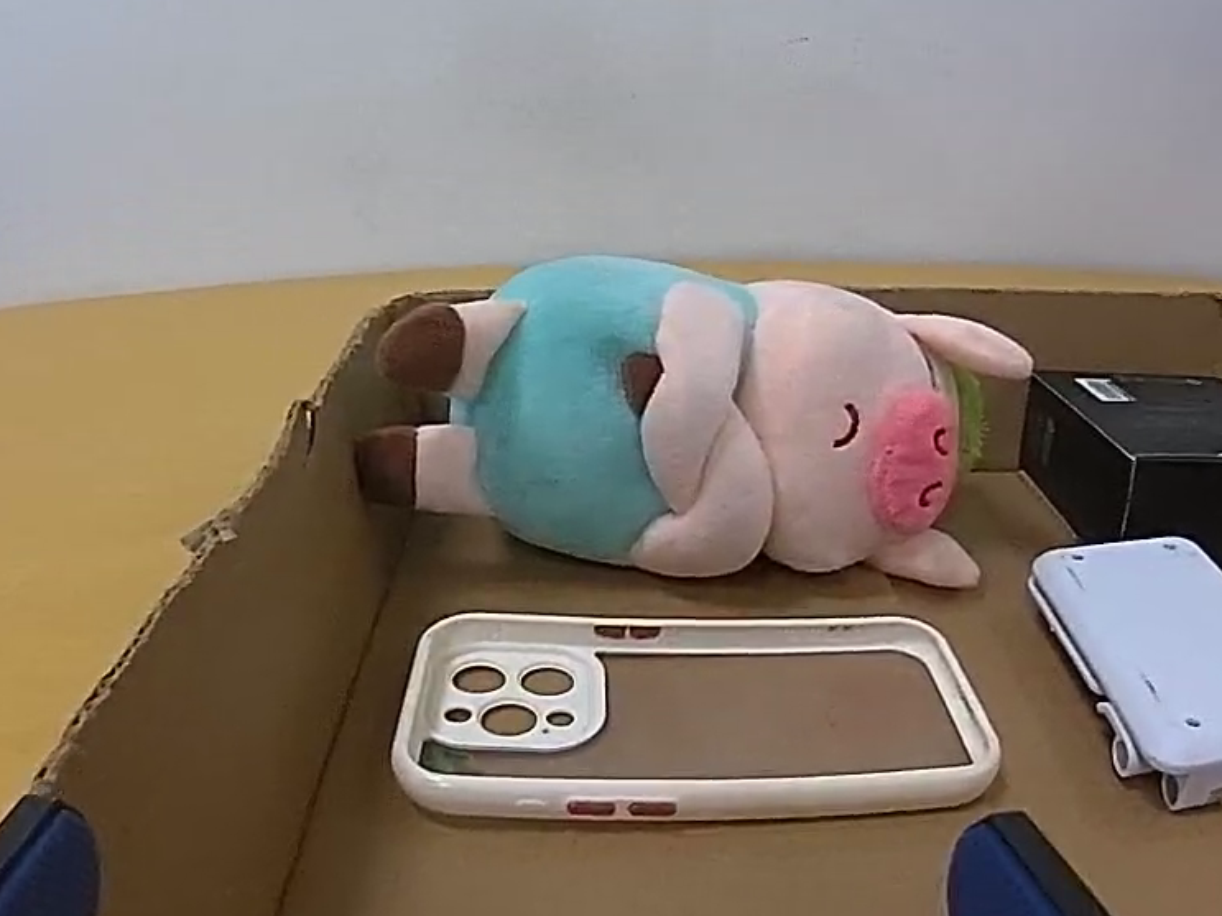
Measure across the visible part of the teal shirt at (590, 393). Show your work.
Actual span ≈ 9.1 cm
Edge pixels: (530, 542), (645, 260)
Span in the image = √((645 − 530)² + (542 − 260)²) = 305 px
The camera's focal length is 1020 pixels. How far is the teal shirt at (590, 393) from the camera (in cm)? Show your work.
Distance from the camera = focal length × actual span / span in the image = 1020 × 9.1 / 305 = 30.4 cm
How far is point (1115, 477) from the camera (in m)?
0.295
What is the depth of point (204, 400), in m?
0.522
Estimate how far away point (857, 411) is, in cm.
27.7
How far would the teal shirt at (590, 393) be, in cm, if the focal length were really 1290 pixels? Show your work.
Distance from the camera = focal length × actual span / span in the image = 1290 × 9.1 / 305 = 38.5 cm
